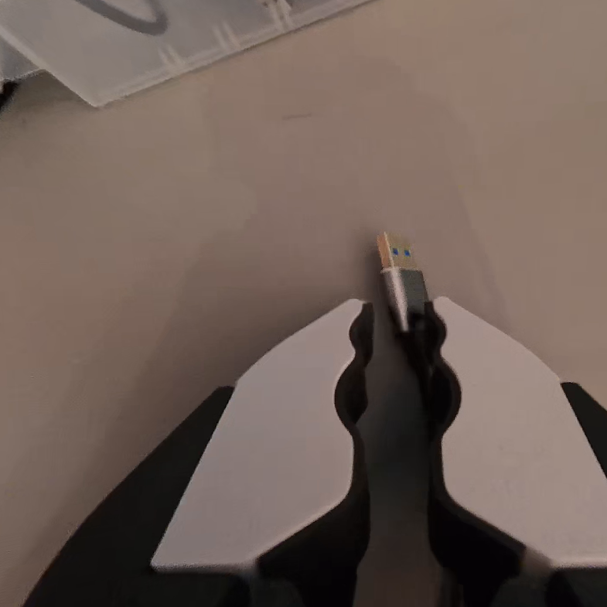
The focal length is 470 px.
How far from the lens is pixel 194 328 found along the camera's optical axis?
0.178 m

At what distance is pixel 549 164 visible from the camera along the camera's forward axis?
0.154 m

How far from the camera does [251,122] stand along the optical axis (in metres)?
0.199

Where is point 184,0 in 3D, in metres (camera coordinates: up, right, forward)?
(0.105, -0.038, 0.186)

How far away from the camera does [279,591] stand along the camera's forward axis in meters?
0.060

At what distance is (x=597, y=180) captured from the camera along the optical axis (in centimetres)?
14.7

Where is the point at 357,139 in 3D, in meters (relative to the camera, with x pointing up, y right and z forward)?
(0.061, 0.022, 0.181)

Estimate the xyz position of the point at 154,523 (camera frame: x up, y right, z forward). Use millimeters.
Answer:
(-33, -21, 73)

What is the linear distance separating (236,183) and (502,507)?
0.515ft

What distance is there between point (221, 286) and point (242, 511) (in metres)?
0.115

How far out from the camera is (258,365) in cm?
10.5

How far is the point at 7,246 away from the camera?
215 mm

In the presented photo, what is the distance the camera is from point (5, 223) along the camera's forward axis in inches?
8.63

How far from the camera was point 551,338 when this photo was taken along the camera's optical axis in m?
0.136
